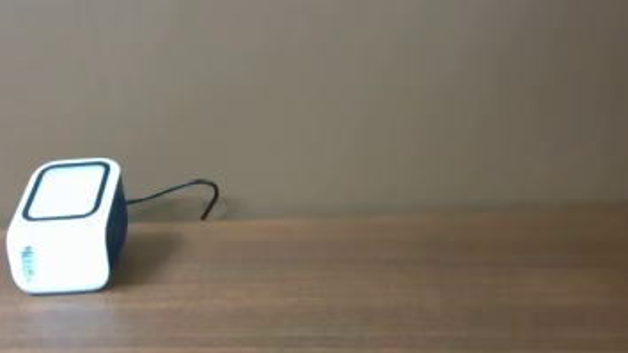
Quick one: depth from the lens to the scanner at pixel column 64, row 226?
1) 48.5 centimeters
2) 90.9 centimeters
1) 48.5 centimeters
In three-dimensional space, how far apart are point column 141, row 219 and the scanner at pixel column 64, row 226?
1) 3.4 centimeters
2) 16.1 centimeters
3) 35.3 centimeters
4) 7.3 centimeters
2) 16.1 centimeters
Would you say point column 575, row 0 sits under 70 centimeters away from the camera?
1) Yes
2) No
1) Yes
